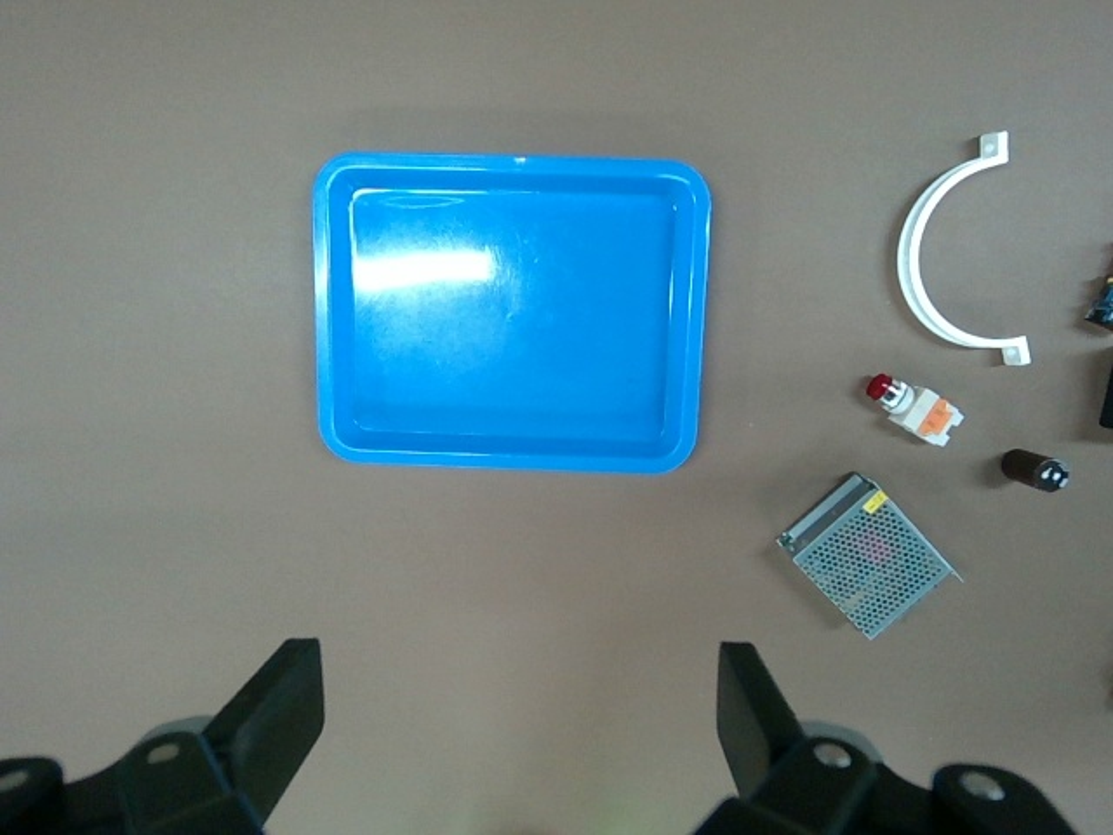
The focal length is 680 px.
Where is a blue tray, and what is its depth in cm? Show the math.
Location: (512, 300)
Edges: (317, 307), (703, 318)
Size in the image = √((703 - 317)² + (318 - 307)²) = 386 px
True size ≈ 33.4 cm
Distance = focal length · true size / size in the image = 680 · 33.4 / 386 = 58.8 cm
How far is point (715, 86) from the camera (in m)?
0.573
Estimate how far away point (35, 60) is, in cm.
57.8
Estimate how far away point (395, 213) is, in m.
0.592
